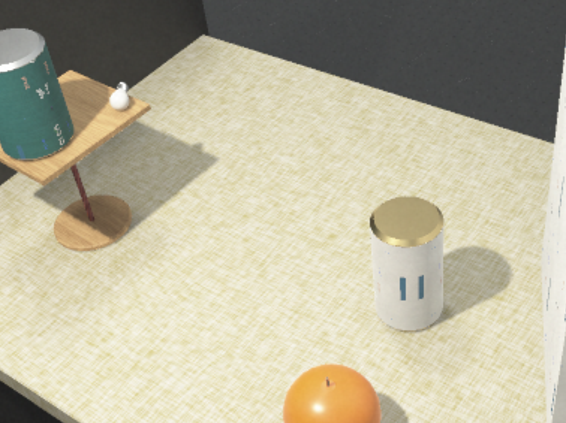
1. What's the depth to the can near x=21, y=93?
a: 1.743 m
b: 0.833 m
b
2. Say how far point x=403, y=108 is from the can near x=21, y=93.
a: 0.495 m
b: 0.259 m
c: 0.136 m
a
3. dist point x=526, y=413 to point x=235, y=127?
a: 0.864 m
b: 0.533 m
b
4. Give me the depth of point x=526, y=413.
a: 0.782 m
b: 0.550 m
a
